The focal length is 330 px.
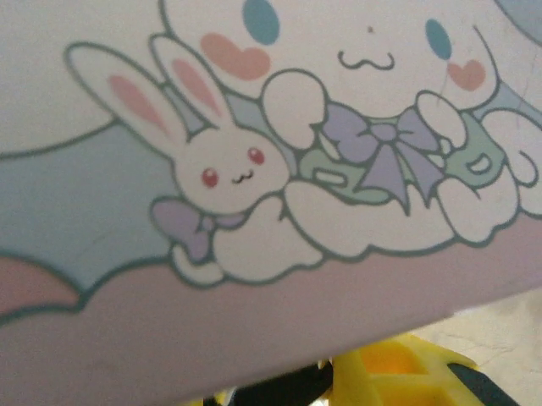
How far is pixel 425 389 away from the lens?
5.7 cm

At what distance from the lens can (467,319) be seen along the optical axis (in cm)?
18.7

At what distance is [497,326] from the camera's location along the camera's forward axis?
0.643 feet

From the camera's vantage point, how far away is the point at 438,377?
59mm

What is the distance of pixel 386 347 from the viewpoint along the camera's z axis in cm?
7.0

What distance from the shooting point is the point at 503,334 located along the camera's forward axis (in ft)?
0.65

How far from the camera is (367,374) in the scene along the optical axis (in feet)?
0.20
